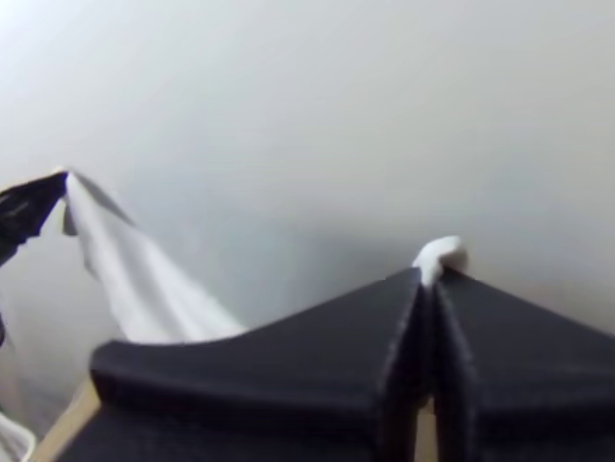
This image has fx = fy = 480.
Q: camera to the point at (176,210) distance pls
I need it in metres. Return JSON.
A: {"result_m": 0.684}
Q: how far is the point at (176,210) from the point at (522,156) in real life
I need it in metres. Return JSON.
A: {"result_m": 0.474}
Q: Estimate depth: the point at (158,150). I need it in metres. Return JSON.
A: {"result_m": 0.642}
